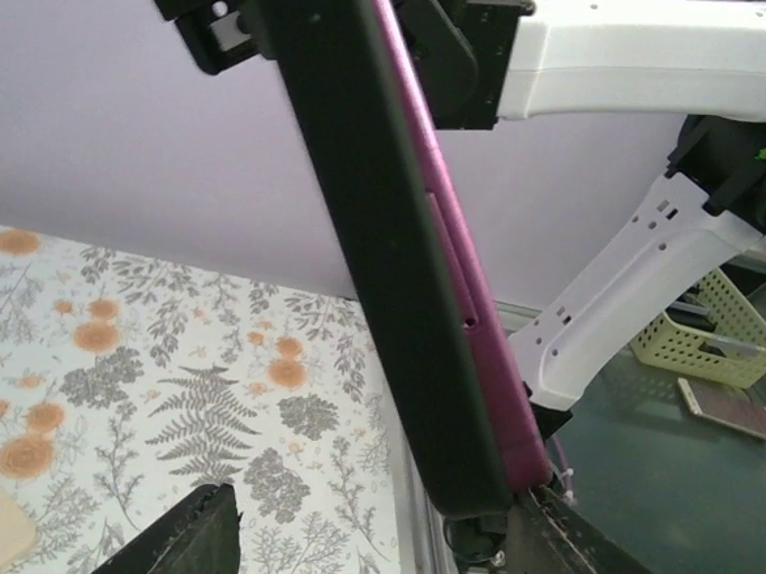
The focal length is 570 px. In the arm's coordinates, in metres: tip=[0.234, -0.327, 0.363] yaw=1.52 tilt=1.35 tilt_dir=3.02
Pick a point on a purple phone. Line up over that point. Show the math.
Purple phone: at (493, 359)
Where the gripper would land: (374, 515)
Offset right in the image ≈ 0.005 m
Offset up in the image ≈ 0.000 m
Image right, in the arm's axes = (cos(yaw), sin(yaw)) = (cos(1.52), sin(1.52)) = (0.051, 0.999)
Image up, in the arm's axes = (-sin(yaw), cos(yaw)) = (-0.999, 0.051)
Move = offset right * image right + offset up * image up = 0.005 * (0.051, 0.999) + 0.000 * (-0.999, 0.051) = (0.000, 0.005) m
Goal = tip + move = (0.234, -0.327) + (0.000, 0.005) = (0.234, -0.322) m
Length of the move = sqrt(0.000^2 + 0.005^2) = 0.005 m
Lined up before moving (within 0.02 m)? 0.005 < 0.02, so yes
